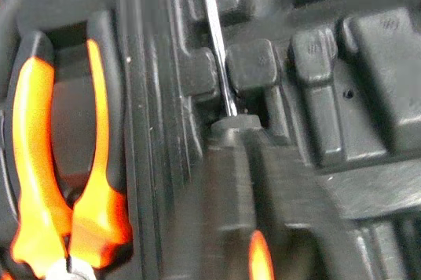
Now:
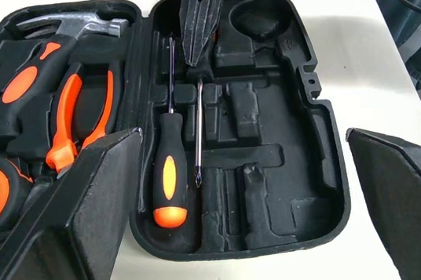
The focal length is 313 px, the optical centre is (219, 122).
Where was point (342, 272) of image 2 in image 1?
out of view
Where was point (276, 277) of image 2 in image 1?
out of view
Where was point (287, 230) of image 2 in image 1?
out of view
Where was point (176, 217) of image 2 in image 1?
out of view
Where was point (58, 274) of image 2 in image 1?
on the gripper
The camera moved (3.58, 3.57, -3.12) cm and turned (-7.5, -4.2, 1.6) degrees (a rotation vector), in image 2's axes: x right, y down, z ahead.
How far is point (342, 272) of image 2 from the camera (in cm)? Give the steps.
Match in image 1: out of view, so can't triangulate
Depth ≈ 18.8 cm
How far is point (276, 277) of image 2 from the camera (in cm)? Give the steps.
Match in image 1: out of view, so can't triangulate
Depth ≈ 18.8 cm
